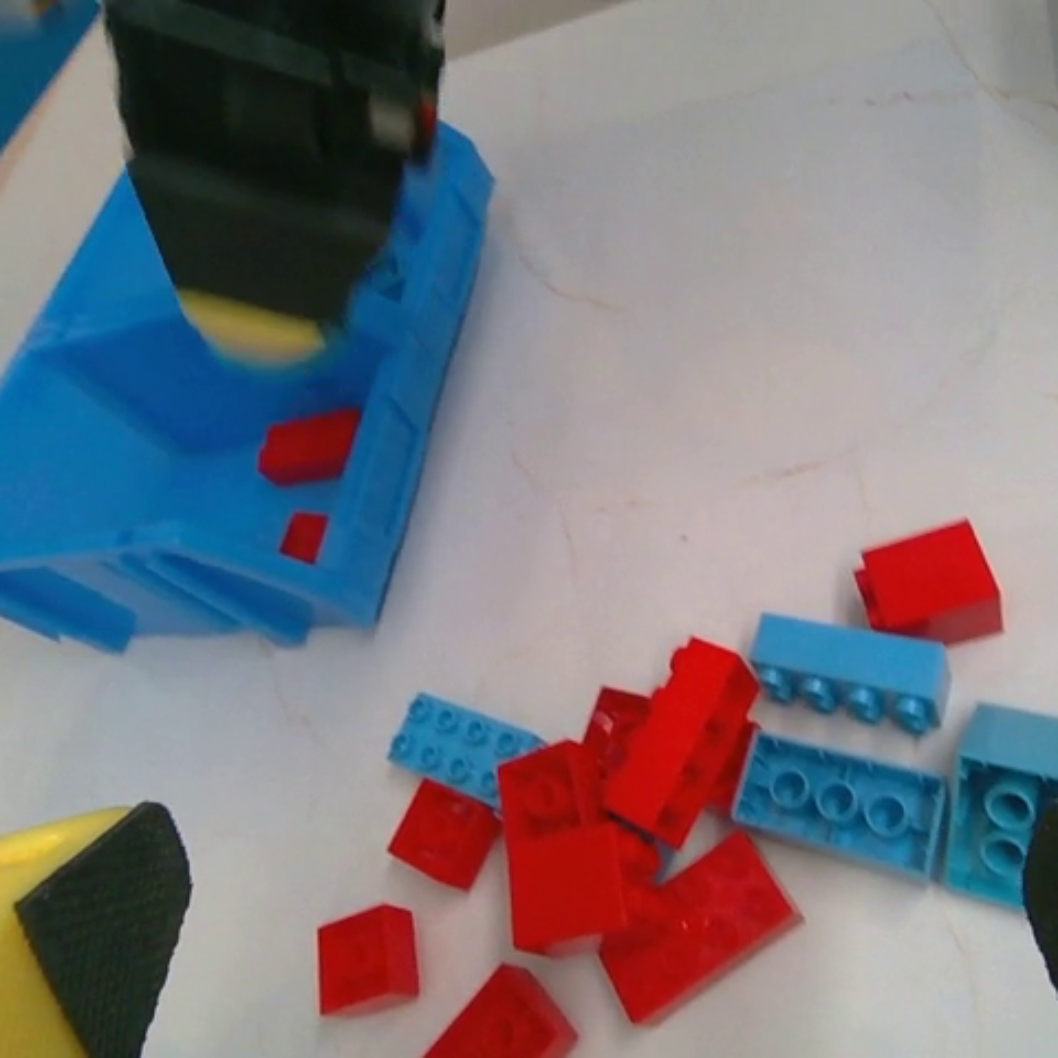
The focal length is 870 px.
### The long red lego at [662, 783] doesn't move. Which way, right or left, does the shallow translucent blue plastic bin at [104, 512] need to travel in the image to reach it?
right

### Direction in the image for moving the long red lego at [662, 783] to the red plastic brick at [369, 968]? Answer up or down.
down

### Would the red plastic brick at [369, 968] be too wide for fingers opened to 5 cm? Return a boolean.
false

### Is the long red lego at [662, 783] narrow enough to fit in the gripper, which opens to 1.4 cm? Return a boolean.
false

